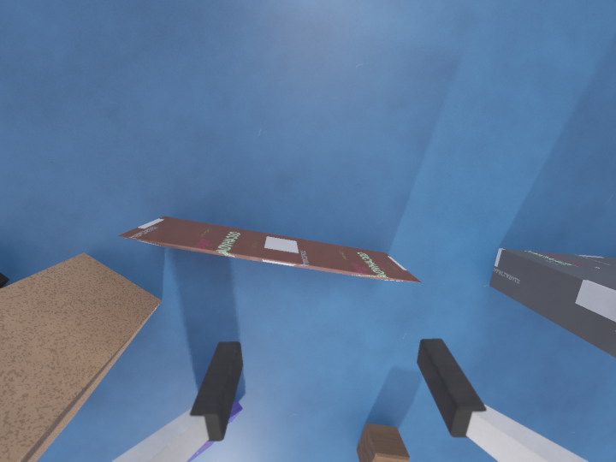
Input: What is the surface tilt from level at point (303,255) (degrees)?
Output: 90 degrees
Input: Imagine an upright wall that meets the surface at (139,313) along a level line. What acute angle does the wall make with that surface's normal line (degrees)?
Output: 90 degrees
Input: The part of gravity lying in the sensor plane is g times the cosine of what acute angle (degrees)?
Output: 76 degrees
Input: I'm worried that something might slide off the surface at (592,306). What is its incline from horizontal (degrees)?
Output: 90 degrees
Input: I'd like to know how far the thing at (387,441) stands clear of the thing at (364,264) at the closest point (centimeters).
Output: 12.7 cm
